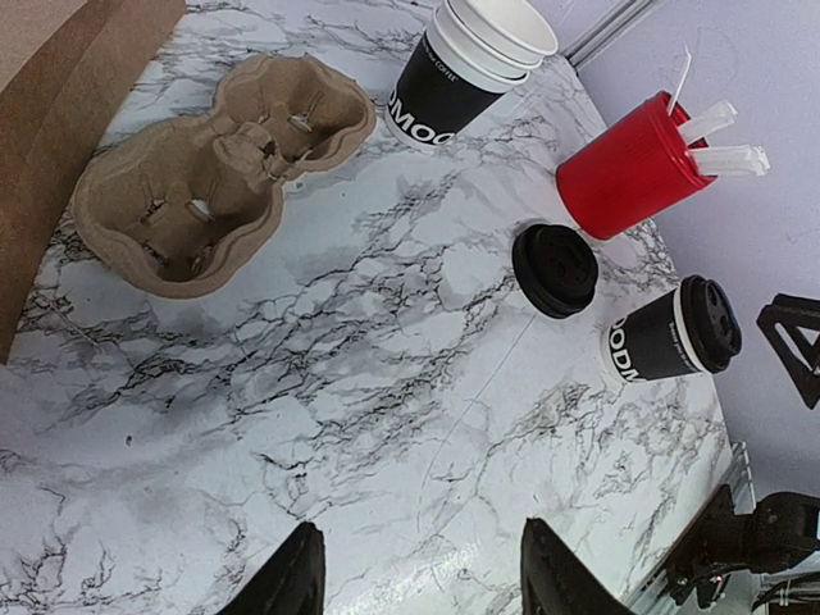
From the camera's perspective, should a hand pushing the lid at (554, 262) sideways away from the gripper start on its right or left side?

left

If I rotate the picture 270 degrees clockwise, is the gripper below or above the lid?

below

